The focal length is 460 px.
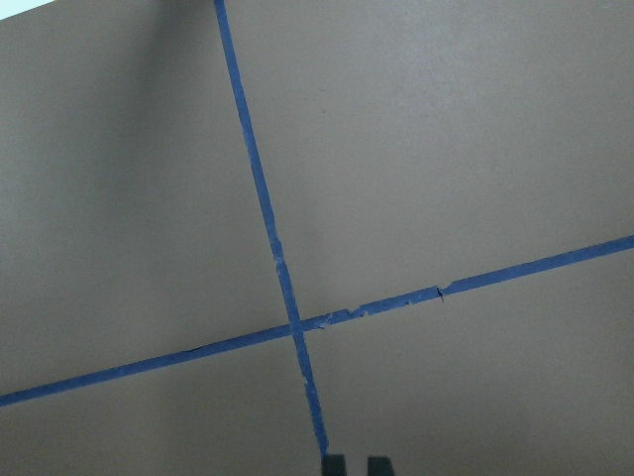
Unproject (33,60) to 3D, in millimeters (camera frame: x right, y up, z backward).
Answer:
(-305, 187, -487)

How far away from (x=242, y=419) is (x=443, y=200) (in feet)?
0.843

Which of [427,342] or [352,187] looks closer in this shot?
[427,342]

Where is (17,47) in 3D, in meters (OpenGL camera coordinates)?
(-0.326, 0.205, -0.493)

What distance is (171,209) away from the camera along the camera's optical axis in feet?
1.429

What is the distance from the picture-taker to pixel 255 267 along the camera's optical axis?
0.414 meters

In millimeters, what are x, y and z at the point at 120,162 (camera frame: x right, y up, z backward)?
(-195, 73, -452)

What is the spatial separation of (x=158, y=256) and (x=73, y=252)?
0.089 m

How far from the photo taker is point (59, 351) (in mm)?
430

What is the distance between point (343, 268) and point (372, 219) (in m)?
0.050

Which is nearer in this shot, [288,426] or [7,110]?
[288,426]

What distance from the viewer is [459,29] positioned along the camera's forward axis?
422 mm

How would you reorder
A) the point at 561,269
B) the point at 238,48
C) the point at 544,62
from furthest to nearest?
the point at 238,48 > the point at 544,62 > the point at 561,269

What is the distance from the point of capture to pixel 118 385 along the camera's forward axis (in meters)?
0.416

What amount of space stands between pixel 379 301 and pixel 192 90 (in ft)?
0.898

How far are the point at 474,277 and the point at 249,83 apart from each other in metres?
0.276

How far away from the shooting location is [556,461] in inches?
13.92

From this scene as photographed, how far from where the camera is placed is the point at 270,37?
449mm

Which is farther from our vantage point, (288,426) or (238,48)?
(238,48)

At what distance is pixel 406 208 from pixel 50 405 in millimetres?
373

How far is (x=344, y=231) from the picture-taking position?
1.337 feet

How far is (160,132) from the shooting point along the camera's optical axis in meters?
0.451

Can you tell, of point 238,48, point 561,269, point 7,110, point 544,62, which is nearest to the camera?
point 561,269
